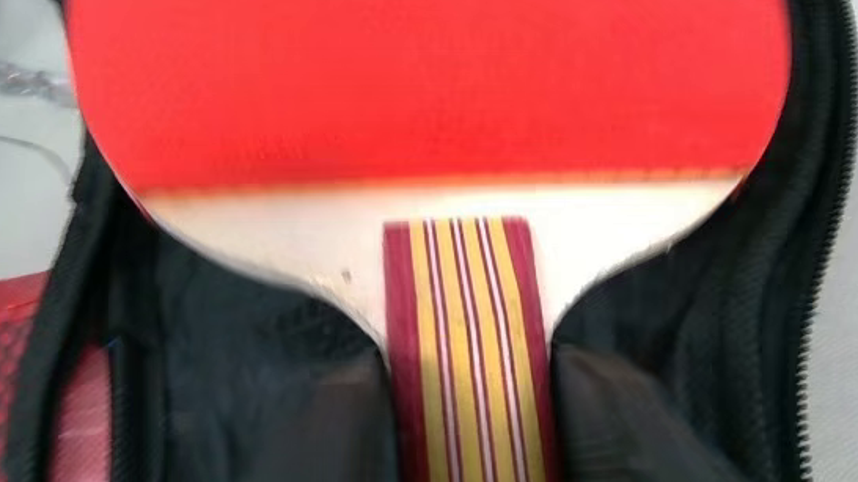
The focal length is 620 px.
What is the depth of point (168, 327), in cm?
13.4
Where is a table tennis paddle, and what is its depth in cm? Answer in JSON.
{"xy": [293, 93], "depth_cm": 11.6}
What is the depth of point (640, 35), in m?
0.124
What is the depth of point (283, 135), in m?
0.114
